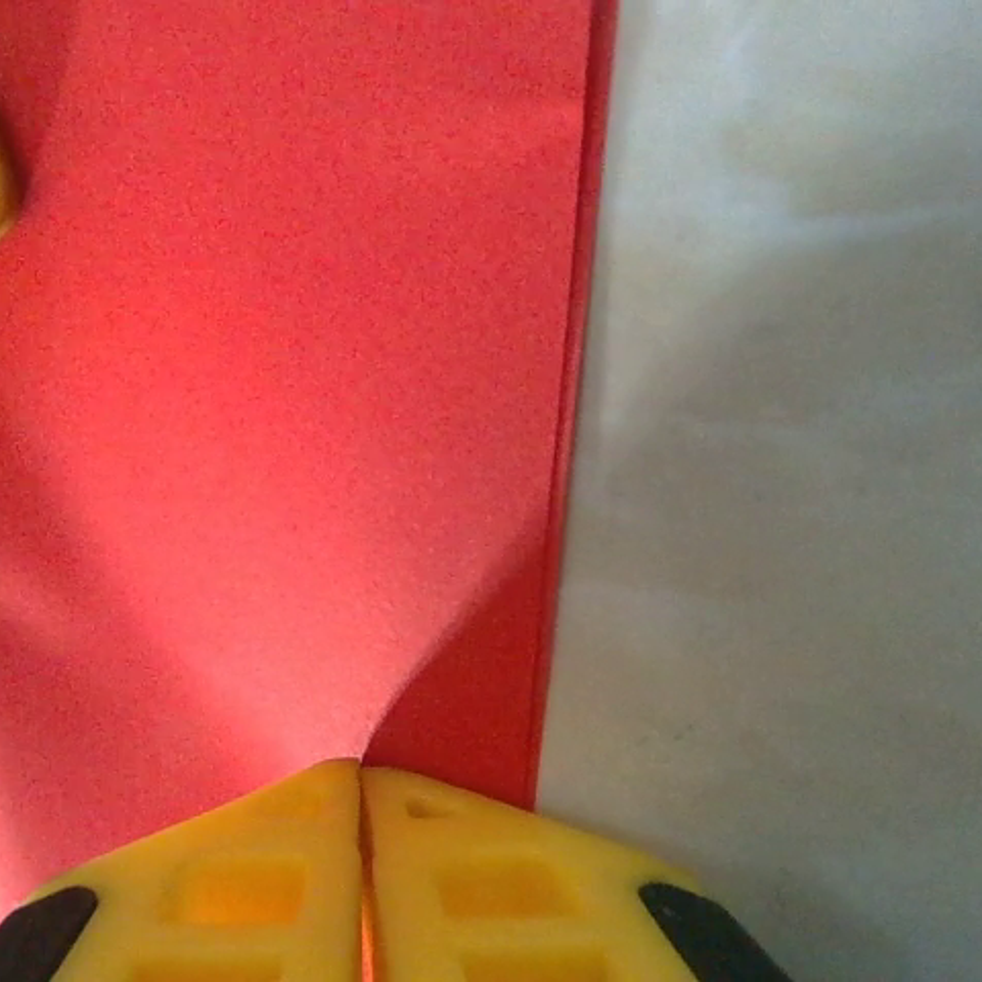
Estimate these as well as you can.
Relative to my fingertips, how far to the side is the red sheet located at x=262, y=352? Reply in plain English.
Approximately 1.2 centimetres left.
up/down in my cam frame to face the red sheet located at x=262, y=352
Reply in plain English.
Go up to aim at the red sheet located at x=262, y=352.
